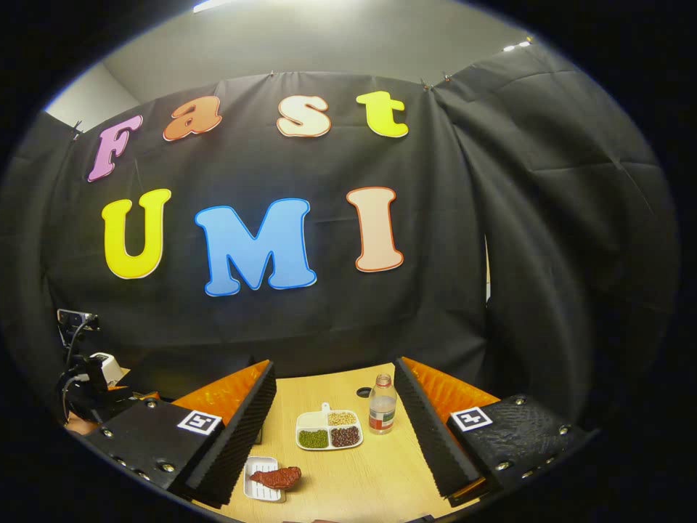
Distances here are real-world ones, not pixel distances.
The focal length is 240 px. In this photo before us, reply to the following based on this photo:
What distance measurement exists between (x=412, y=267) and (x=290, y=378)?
0.577 metres

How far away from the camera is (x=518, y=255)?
1.850ft

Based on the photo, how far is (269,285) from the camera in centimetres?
64.3

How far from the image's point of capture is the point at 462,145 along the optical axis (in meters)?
0.698

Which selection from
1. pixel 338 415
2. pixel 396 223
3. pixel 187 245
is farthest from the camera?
pixel 396 223

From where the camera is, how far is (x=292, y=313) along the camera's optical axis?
0.664 m

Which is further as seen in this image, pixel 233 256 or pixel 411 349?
pixel 411 349

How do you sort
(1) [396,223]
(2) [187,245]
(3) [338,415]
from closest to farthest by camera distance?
(3) [338,415], (2) [187,245], (1) [396,223]

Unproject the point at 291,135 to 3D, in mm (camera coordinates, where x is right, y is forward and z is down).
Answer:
(-176, 638, -467)

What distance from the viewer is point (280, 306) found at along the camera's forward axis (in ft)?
2.146

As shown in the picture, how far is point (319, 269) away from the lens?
677 millimetres

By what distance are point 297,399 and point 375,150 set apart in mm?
919

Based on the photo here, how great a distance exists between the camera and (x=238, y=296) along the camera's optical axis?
623 millimetres

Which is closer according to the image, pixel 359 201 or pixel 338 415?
pixel 338 415

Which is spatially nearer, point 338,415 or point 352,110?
point 338,415

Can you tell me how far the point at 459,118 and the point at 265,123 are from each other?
2.346 feet

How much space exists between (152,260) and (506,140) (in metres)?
1.200

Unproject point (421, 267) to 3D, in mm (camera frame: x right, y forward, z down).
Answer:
(245, 754, 23)

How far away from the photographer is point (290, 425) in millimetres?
437

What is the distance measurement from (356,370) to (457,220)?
671 millimetres

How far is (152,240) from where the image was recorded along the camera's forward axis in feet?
1.738

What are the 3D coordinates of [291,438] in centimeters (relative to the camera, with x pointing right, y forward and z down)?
(-12.4, 38.7, 47.6)

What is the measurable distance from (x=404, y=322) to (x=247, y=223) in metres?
0.616
